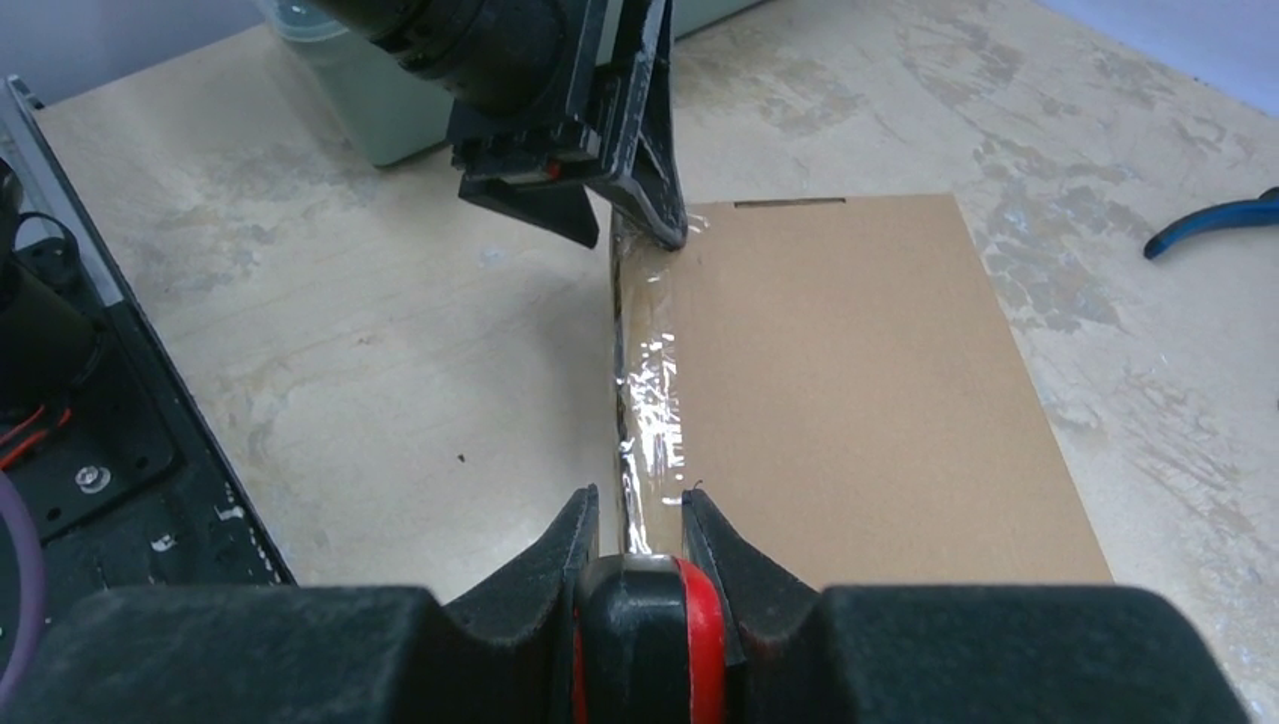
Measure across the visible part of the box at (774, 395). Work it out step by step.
Real span ~ 17.8 cm
Opposite edges: (619, 400), (1032, 388)
Span in the image = sqrt((1032 - 619)**2 + (400 - 388)**2) = 413 px
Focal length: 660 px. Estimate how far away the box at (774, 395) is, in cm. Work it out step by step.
Distance from the camera = focal length * real span / span in the image = 660 * 17.8 / 413 = 28.4 cm
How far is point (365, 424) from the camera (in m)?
0.347
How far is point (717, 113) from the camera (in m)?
0.479
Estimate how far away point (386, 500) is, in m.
0.325
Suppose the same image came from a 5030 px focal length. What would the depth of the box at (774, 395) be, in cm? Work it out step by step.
Distance from the camera = focal length * real span / span in the image = 5030 * 17.8 / 413 = 216.8 cm
